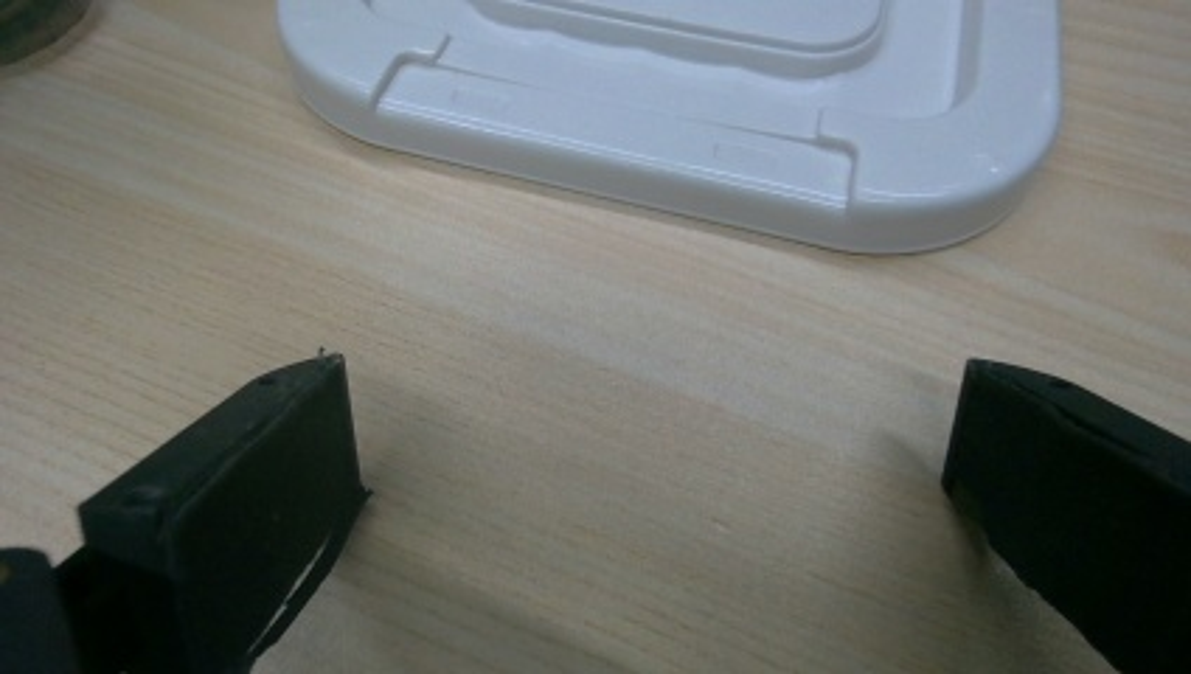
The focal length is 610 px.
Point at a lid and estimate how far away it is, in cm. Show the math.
Pixel: (897, 169)
Endpoints: (335, 126), (1057, 126)
Span in pixels = 1057 - 335 = 722 px
True span ≈ 14.3 cm
Depth = focal length * true span / span in pixels = 610 * 14.3 / 722 = 12.1 cm
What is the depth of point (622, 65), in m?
0.13
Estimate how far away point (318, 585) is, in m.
0.09
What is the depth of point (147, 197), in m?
0.12
